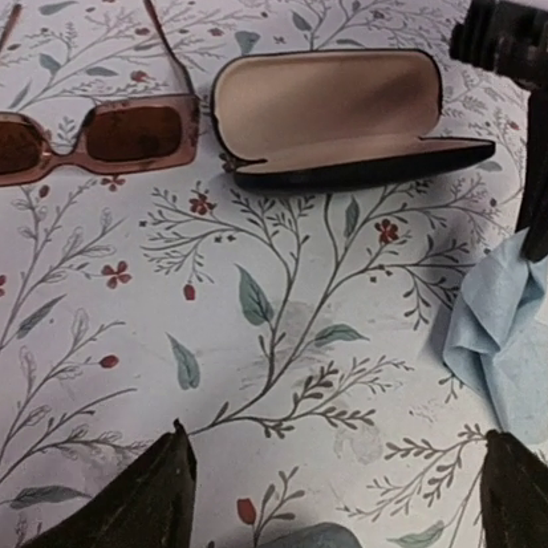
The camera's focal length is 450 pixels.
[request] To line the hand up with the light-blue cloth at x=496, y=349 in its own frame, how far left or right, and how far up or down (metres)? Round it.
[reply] 0.08 m right / 0.06 m down
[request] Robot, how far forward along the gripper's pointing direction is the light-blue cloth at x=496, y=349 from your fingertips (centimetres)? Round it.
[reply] 11 cm
